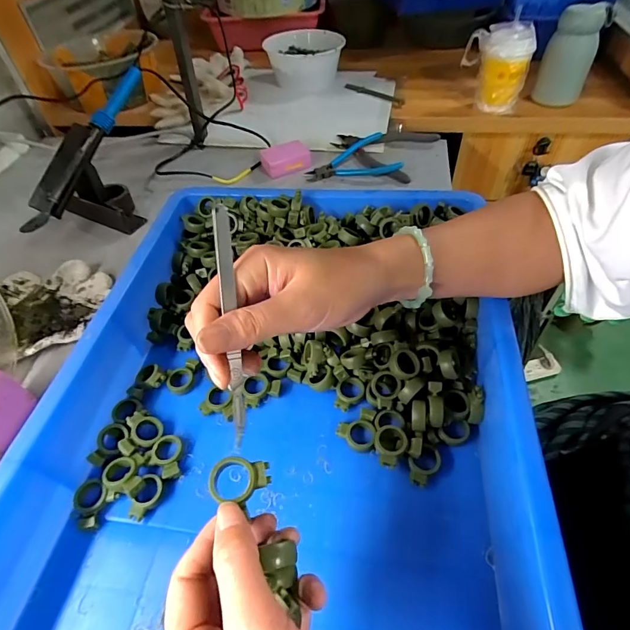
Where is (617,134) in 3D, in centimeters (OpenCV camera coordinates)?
(55.2, -33.0, 71.5)

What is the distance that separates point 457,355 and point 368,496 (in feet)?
0.466

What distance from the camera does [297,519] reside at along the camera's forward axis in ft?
1.017

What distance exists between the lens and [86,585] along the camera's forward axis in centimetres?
29.2

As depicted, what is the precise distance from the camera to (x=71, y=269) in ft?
1.663

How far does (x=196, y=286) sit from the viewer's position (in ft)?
1.452

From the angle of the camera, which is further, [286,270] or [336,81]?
[336,81]

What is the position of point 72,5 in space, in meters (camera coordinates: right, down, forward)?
(-0.641, -0.819, 1.038)

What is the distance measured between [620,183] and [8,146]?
3.165 feet

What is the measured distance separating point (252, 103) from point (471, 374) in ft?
2.363

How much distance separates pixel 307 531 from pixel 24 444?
22.0 cm

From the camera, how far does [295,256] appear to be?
23.6cm

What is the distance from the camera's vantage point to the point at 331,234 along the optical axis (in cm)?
43.5

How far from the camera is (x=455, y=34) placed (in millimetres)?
906

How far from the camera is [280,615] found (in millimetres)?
170

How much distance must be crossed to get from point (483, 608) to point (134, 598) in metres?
0.247

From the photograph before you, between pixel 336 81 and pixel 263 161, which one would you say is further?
pixel 336 81

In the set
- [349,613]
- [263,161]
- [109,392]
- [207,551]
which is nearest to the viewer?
[207,551]

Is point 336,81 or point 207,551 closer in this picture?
point 207,551

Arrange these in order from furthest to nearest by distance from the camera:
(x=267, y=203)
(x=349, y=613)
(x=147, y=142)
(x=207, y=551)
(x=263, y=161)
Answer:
1. (x=147, y=142)
2. (x=263, y=161)
3. (x=267, y=203)
4. (x=349, y=613)
5. (x=207, y=551)

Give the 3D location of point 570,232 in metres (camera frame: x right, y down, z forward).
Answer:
(0.200, -0.065, 0.308)

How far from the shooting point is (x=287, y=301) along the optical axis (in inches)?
8.77

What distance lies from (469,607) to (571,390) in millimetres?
1107
